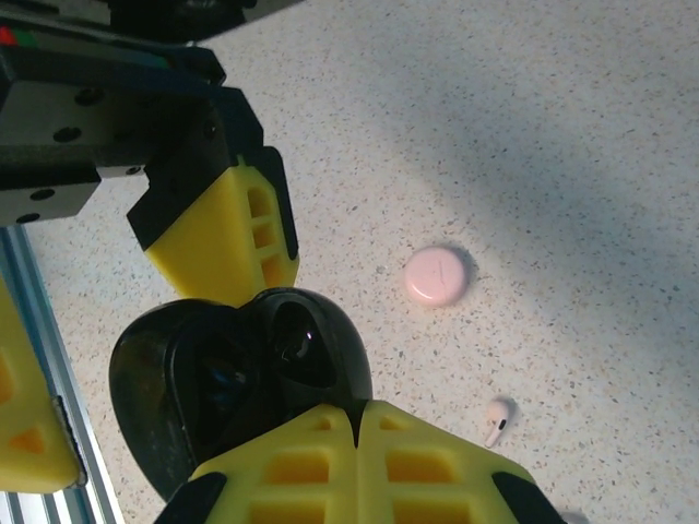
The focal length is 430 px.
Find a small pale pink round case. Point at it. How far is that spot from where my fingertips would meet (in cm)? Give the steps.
Where the fingertips would meet: pixel (357, 425), depth: about 9.3 cm
Small pale pink round case: pixel (437, 275), depth: about 33.0 cm
Forward = object depth - fingertip depth = 33.0 - 9.3 = 23.7 cm
Right of the fingertips: about 6.5 cm
Down from the fingertips: about -2.7 cm
Total distance = sqrt(forward^2 + right^2 + down^2) = sqrt(23.7^2 + 6.5^2 + (-2.7)^2) = 24.7 cm
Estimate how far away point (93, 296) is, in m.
0.41
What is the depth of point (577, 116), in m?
0.37
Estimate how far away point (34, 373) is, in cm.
8.4
